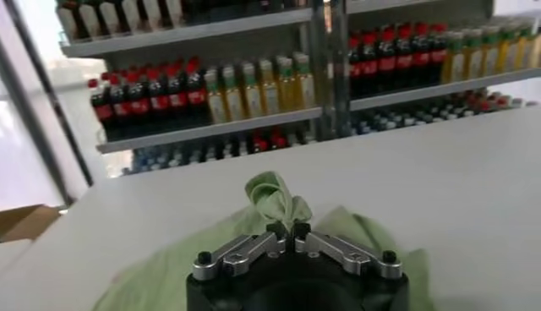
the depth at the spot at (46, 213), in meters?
about 1.750m

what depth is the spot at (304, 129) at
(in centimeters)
about 134.6cm

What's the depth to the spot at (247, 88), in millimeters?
about 1089mm

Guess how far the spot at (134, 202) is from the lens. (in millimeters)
about 488mm

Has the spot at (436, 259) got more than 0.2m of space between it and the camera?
yes

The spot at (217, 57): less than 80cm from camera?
no

